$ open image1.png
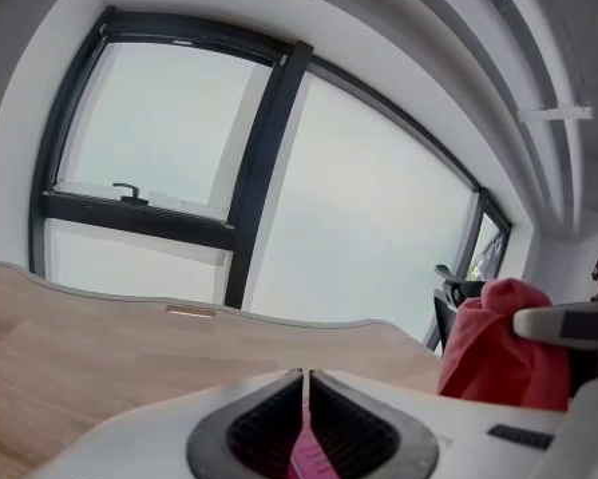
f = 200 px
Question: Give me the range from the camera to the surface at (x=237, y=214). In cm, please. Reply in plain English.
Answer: From the viewpoint of this photo, the surface at (x=237, y=214) is 76.6 cm away.

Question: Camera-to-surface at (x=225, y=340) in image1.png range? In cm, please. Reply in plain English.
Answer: From where the picture was taken, the surface at (x=225, y=340) in image1.png is about 35.9 cm away.

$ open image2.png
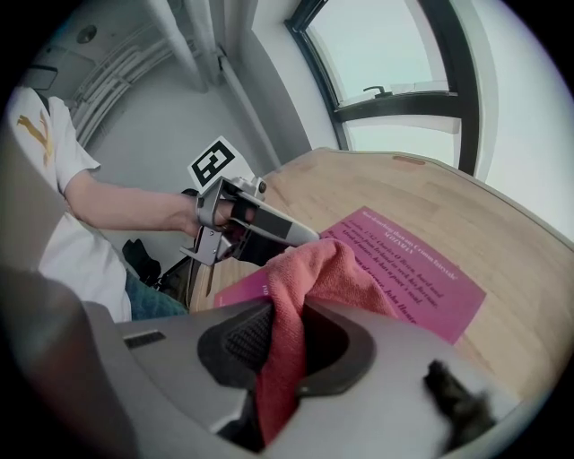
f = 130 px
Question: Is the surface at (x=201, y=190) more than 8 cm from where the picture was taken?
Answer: yes

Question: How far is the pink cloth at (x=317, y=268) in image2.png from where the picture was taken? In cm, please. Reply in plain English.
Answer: Seen from the camera, the pink cloth at (x=317, y=268) in image2.png lies at a depth of 10.7 cm.

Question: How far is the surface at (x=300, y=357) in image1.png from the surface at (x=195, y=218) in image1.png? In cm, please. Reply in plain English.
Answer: The real-world distance between the surface at (x=300, y=357) in image1.png and the surface at (x=195, y=218) in image1.png is approximately 64.5 cm.

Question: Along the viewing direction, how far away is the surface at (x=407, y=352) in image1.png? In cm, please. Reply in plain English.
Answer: The surface at (x=407, y=352) in image1.png appears at a camera distance of 47.5 cm.

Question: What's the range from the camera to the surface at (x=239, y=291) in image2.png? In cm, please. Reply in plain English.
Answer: The surface at (x=239, y=291) in image2.png appears at a camera distance of 14.9 cm.

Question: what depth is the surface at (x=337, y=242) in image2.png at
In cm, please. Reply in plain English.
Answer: The depth of the surface at (x=337, y=242) in image2.png is 11.8 cm.

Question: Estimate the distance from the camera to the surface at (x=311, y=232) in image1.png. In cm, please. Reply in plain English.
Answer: From the lens, the surface at (x=311, y=232) in image1.png is about 96.5 cm away.

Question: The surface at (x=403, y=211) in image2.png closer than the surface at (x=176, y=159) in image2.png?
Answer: yes

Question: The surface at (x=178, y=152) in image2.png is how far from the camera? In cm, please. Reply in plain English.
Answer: The estimated depth of the surface at (x=178, y=152) in image2.png from the camera is 147.5 cm.

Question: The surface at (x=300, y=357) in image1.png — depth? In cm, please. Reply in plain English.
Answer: By my estimate, the surface at (x=300, y=357) in image1.png is 36.0 cm from the camera.

